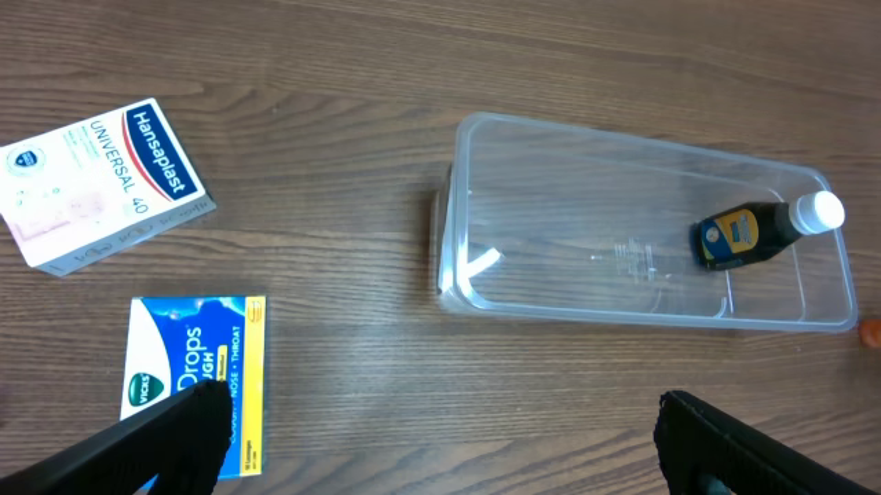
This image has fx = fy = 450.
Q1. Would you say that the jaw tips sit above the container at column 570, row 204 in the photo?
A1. No.

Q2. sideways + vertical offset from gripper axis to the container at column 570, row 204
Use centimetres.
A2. Go 11.8 cm to the right and 7.2 cm down.

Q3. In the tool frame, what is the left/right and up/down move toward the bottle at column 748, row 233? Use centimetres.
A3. Aligning the claw with the bottle at column 748, row 233 in the gripper's frame takes 25.8 cm to the right and 8.0 cm down.

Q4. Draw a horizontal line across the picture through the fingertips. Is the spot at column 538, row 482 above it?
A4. No.

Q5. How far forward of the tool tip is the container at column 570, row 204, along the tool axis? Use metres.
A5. Close to 0.318 m.

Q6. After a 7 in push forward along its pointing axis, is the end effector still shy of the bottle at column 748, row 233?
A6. Yes.

